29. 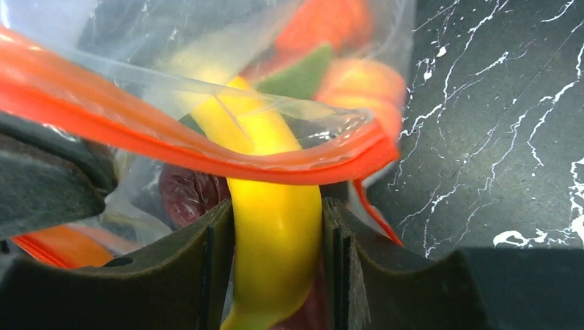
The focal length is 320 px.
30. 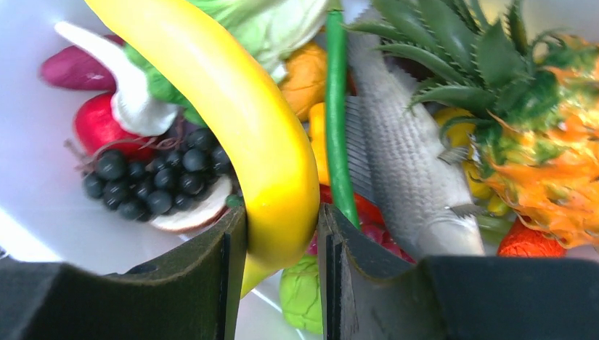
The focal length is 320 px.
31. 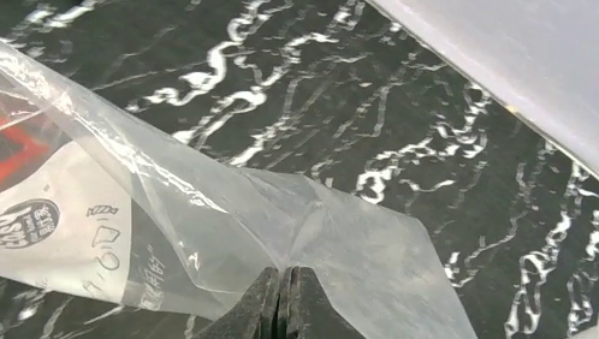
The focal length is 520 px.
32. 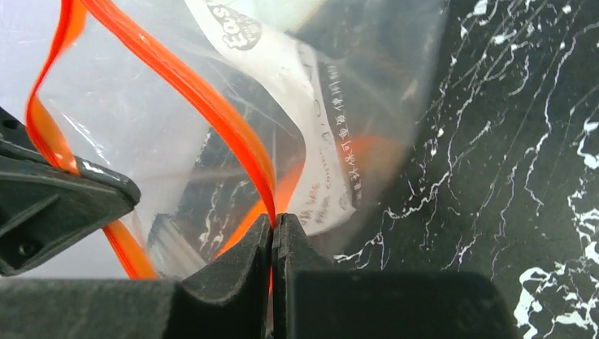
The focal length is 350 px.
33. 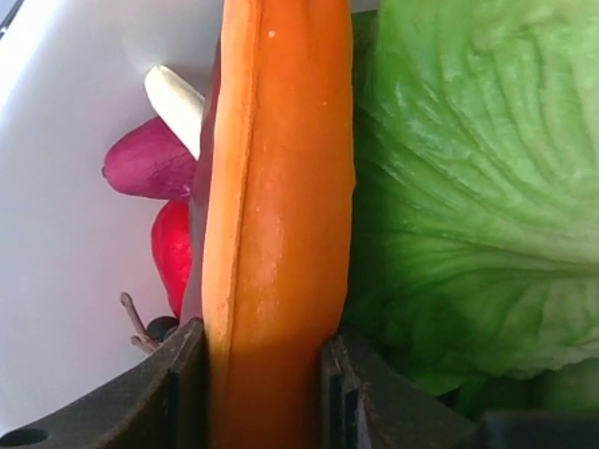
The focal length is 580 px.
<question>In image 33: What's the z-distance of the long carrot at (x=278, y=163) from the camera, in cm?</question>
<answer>11.3cm</answer>
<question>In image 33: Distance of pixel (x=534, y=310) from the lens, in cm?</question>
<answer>13.6cm</answer>
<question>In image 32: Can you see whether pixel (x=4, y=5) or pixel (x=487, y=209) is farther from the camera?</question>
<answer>pixel (x=4, y=5)</answer>
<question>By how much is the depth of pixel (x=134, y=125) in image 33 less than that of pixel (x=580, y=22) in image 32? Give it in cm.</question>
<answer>11.4cm</answer>
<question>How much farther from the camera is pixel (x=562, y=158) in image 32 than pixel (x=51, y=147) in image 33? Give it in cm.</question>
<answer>10.3cm</answer>
